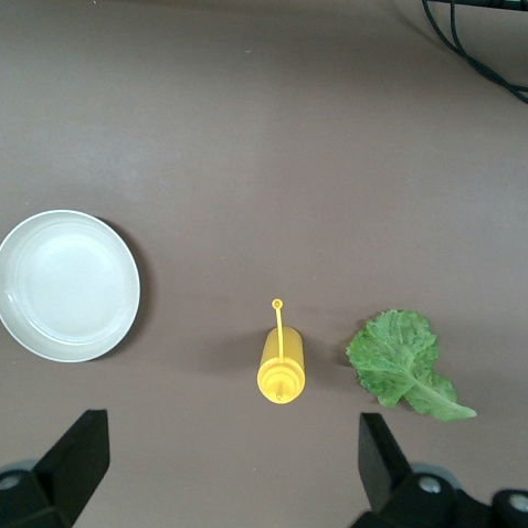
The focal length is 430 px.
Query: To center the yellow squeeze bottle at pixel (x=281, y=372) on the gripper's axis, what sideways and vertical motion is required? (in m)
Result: 0.028 metres right and 0.071 metres down
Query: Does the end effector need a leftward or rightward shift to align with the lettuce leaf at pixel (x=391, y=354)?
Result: Right
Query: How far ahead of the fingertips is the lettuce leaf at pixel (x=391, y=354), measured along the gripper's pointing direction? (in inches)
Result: 14.3 inches
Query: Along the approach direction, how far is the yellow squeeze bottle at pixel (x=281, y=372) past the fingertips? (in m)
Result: 0.243 metres
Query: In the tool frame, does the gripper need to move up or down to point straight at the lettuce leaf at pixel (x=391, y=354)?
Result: Down
